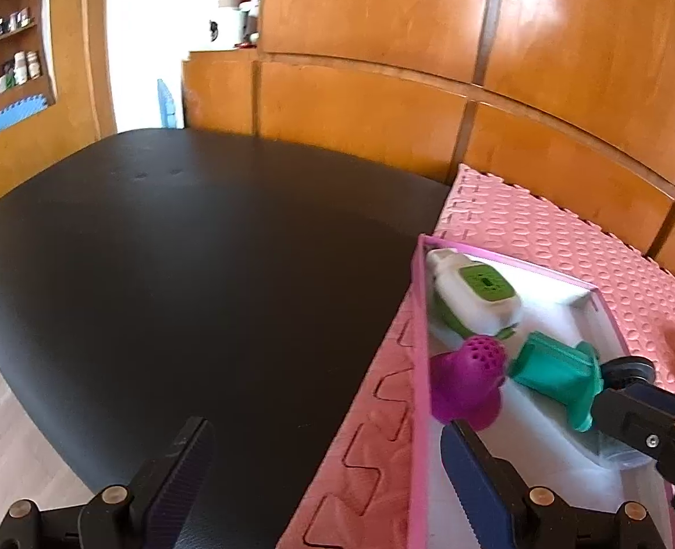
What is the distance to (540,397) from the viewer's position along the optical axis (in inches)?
8.16

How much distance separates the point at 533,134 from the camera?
1.508 ft

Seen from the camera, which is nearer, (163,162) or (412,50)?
(412,50)

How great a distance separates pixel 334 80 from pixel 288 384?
522 mm

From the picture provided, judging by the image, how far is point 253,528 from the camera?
13.9cm

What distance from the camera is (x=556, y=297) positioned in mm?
289

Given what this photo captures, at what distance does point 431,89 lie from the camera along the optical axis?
0.495 m

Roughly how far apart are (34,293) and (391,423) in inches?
14.60

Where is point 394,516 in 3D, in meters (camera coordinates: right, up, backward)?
(0.029, -0.117, -0.144)

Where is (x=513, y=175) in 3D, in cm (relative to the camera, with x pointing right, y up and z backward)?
(27.9, 16.6, -51.0)

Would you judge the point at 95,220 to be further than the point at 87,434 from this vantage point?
Yes

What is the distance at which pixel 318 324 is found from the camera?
0.261 metres

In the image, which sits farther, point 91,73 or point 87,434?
point 91,73

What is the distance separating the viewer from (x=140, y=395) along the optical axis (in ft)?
0.668

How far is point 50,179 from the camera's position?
511mm

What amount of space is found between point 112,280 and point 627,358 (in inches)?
17.04

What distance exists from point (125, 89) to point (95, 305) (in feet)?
5.482

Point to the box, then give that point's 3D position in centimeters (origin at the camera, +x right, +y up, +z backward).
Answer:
(420, 384), at (4.4, -5.7, -17.9)
